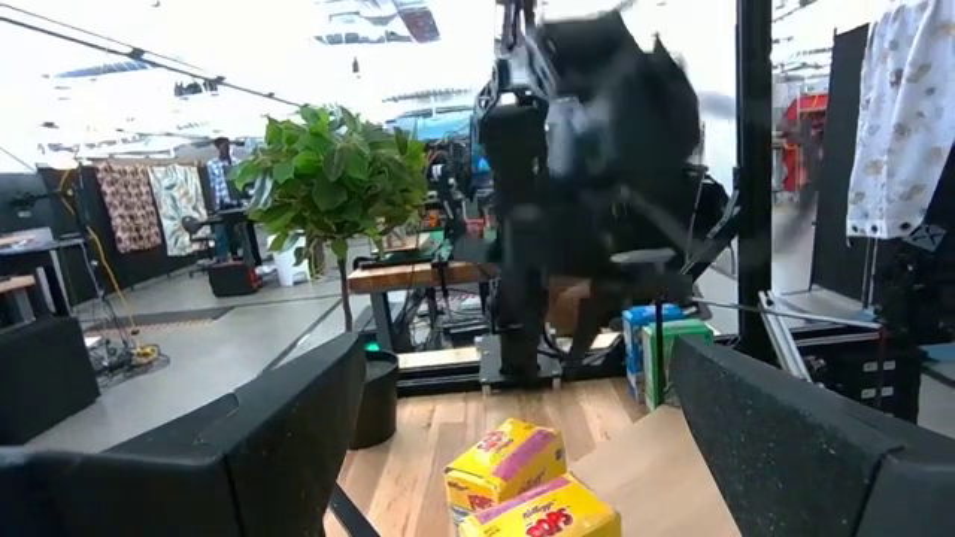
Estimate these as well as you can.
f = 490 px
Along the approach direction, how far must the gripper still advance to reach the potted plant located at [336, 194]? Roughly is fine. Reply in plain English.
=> Depth-wise, along the approach, the potted plant located at [336, 194] lies in front of the fingers by 0.42 m.
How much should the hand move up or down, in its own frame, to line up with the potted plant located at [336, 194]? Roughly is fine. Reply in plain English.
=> For the arm to point straight at the potted plant located at [336, 194], its up/down shift in the gripper's own frame is 0.04 m down.
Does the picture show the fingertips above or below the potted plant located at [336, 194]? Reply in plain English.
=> In the picture, the fingertips are below the potted plant located at [336, 194].
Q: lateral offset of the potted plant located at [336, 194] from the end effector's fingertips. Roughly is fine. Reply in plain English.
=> The left-right offset of the potted plant located at [336, 194] with respect to the end effector is 0.17 m left.
